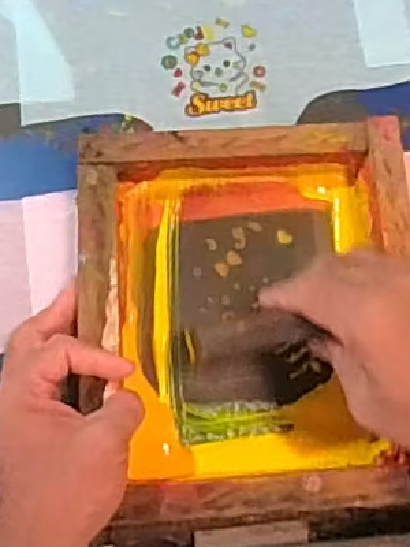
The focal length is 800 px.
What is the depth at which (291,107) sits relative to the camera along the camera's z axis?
24.04 inches

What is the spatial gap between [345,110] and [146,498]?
321 millimetres

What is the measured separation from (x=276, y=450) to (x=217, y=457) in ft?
0.130

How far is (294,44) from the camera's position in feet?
2.036

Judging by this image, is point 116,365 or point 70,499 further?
point 116,365

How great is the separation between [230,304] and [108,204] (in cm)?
11.3

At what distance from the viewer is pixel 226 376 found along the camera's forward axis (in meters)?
0.560

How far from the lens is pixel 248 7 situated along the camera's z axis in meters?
0.628

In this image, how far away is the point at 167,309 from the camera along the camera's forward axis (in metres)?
0.567

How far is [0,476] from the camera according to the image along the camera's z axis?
1.524 feet

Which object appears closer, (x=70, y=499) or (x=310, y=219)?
(x=70, y=499)

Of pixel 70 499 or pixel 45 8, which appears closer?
pixel 70 499

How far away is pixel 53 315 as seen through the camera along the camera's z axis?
51.9cm

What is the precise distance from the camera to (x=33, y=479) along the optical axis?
450mm

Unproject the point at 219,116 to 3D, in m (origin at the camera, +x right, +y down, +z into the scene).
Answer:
(0.011, -0.121, 0.606)

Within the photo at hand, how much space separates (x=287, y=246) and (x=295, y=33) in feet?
0.577

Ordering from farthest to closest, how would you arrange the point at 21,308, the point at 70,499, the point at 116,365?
1. the point at 21,308
2. the point at 116,365
3. the point at 70,499

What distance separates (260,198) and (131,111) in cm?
12.0

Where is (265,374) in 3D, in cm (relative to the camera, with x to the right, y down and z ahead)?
(4.2, 6.9, 56.0)

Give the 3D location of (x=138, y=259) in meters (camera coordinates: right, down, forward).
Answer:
(-0.048, -0.011, 0.572)

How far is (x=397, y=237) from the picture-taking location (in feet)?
1.750

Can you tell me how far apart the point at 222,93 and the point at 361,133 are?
4.63 inches

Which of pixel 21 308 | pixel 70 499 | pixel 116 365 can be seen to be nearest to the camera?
pixel 70 499
